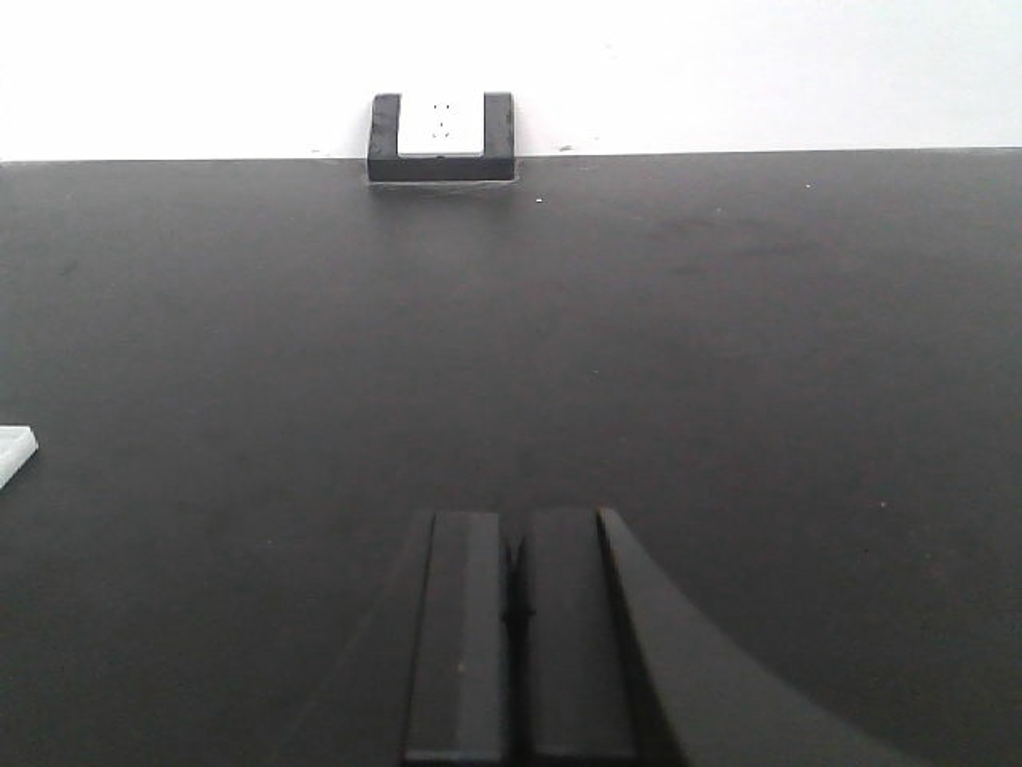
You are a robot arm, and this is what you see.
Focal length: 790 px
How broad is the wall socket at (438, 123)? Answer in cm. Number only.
8.7
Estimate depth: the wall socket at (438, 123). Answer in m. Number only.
0.796
